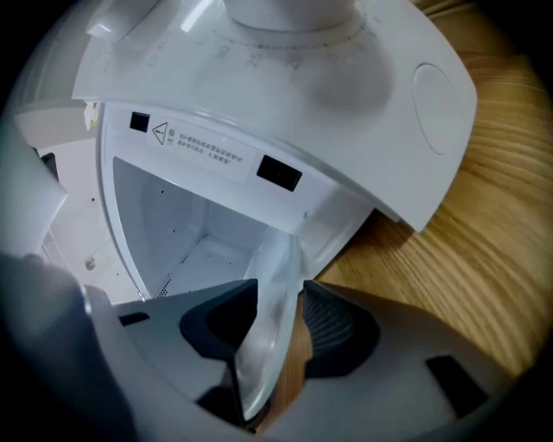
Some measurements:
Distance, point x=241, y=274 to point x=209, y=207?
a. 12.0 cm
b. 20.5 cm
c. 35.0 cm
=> b
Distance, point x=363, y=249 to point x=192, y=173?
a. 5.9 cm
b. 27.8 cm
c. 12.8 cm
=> c
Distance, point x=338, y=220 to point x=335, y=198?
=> 1.5 cm
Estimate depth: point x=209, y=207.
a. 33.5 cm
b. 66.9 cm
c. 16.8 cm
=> a
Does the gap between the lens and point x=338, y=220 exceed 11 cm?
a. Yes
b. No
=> b
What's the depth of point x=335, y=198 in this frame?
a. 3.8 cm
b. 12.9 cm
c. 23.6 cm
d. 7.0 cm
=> d
